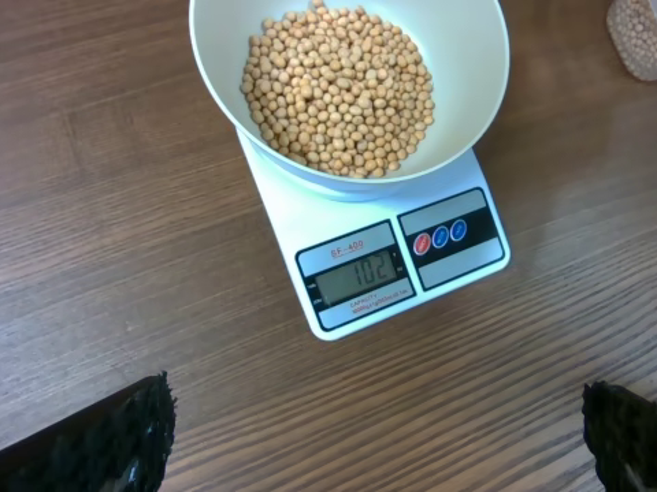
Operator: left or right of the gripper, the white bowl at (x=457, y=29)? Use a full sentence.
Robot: To bring the tool in line with the white bowl at (x=457, y=29), nudge it right.
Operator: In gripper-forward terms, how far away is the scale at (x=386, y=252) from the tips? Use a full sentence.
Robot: The forward distance from the fingertips along the gripper's axis to the scale at (x=386, y=252) is 19.7cm.
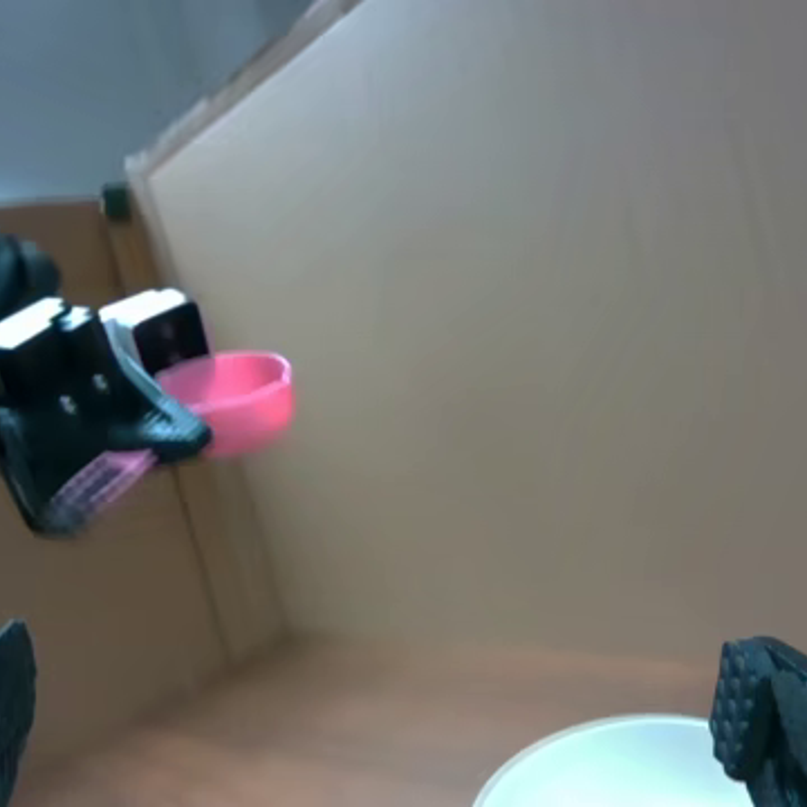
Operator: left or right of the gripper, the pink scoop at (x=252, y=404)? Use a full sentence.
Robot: To bring the tool in line with the pink scoop at (x=252, y=404), nudge it left.
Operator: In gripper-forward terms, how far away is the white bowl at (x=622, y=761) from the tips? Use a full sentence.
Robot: The forward distance from the fingertips along the gripper's axis to the white bowl at (x=622, y=761) is 23.7cm.
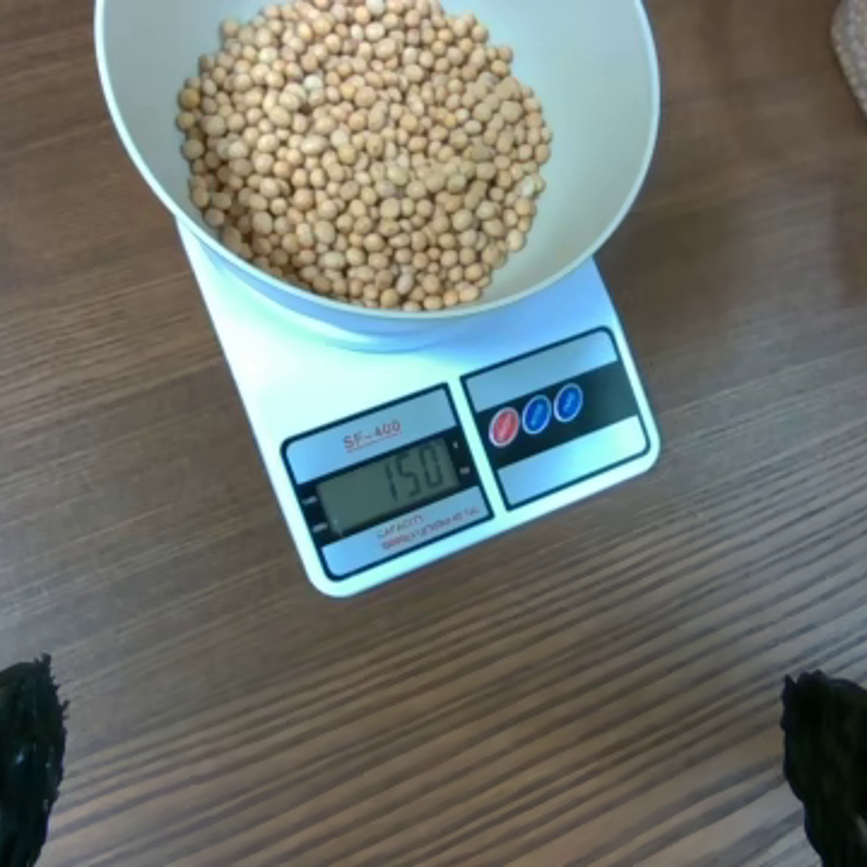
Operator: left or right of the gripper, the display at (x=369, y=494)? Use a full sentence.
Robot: To bring the tool in line with the display at (x=369, y=494), nudge it left.
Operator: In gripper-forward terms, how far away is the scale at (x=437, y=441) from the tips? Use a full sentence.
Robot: The forward distance from the fingertips along the gripper's axis to the scale at (x=437, y=441) is 19.7cm.
